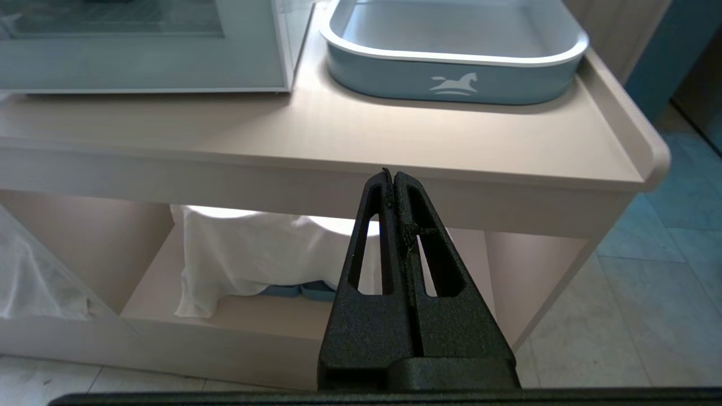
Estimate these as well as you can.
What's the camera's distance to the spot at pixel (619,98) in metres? 0.414
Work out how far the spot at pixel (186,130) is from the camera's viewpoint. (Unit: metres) 0.415
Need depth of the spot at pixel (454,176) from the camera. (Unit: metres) 0.380
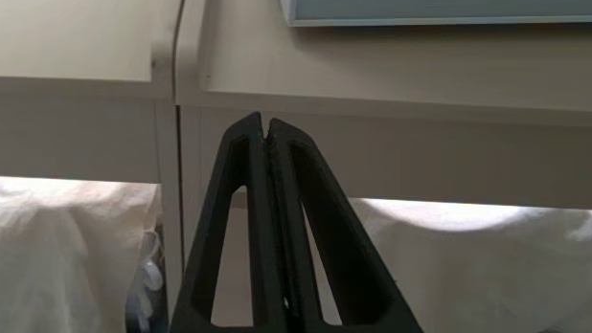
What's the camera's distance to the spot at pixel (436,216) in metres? 0.707
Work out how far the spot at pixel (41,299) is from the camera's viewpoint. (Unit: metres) 0.706
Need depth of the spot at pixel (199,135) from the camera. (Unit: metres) 0.442
